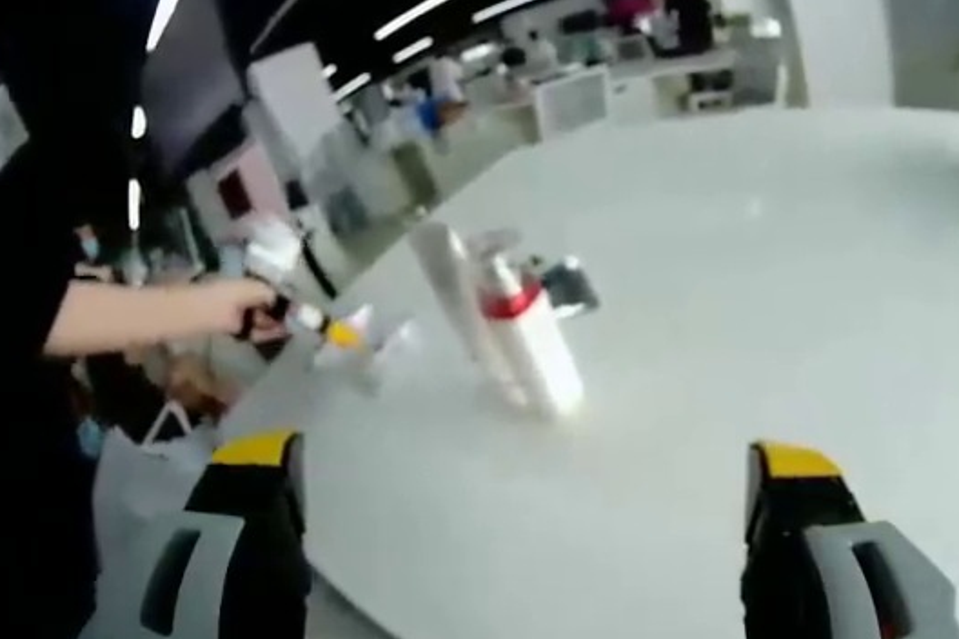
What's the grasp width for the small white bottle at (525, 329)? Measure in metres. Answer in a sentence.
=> Side to side, the width of the small white bottle at (525, 329) is about 0.047m.
